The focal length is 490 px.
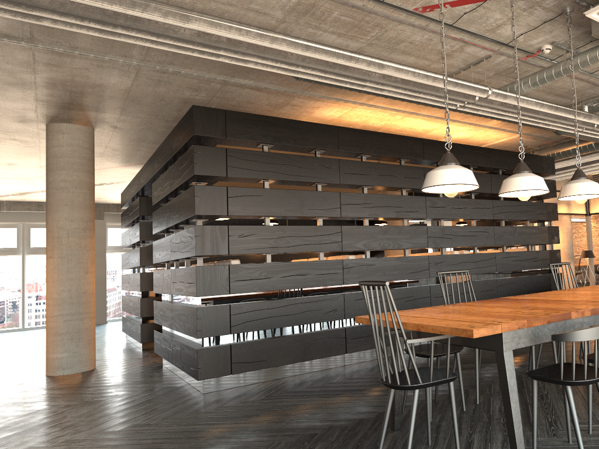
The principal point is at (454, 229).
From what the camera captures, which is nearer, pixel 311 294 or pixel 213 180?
pixel 213 180

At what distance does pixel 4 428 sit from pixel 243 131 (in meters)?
3.12

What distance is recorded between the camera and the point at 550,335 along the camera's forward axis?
270 centimetres

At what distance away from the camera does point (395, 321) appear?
2.79 metres

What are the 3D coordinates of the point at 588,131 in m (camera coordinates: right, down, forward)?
(1.78, -1.29, 6.45)

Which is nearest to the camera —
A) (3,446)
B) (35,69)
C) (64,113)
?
(3,446)

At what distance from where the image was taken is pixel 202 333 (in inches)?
179

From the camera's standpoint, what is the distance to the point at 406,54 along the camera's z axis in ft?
15.2

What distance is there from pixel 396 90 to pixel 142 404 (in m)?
3.62

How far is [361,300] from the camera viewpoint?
5.63 metres

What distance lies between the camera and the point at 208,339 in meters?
4.63

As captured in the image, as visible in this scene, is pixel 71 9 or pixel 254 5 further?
pixel 254 5

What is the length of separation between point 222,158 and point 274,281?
133 cm

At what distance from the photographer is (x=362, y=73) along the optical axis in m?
4.08

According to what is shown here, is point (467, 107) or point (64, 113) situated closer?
point (467, 107)

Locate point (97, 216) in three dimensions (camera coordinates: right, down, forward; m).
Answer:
(-9.24, -0.33, 12.61)

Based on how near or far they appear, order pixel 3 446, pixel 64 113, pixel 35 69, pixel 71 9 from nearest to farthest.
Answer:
1. pixel 71 9
2. pixel 3 446
3. pixel 35 69
4. pixel 64 113

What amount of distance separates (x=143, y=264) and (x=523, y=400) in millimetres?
6431

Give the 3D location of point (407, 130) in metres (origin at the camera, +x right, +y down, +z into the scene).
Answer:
(-0.70, -1.48, 7.31)

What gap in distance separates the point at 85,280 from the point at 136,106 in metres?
2.32

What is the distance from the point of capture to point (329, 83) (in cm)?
446

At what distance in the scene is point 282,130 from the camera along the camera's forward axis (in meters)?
5.21

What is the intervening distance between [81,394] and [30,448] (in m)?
1.69
